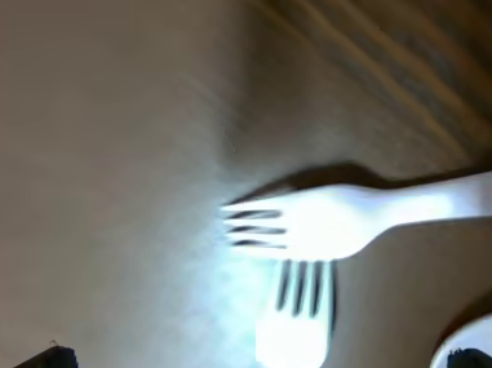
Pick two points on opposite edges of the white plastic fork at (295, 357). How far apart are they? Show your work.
Physical size ≈ 2.7 cm
Edge pixels: (257, 353), (323, 361)
Apparent size = √((323 − 257)² + (361 − 353)²) = 66 px
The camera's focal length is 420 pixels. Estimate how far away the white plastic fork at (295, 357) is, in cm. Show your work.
Distance = focal length × physical size ÷ apparent size = 420 × 2.7 ÷ 66 = 17.2 cm
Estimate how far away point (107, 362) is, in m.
0.194
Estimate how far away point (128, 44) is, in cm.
13.9
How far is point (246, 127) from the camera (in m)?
0.141
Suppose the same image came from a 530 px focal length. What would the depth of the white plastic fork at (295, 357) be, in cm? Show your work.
Distance = focal length × physical size ÷ apparent size = 530 × 2.7 ÷ 66 = 21.7 cm
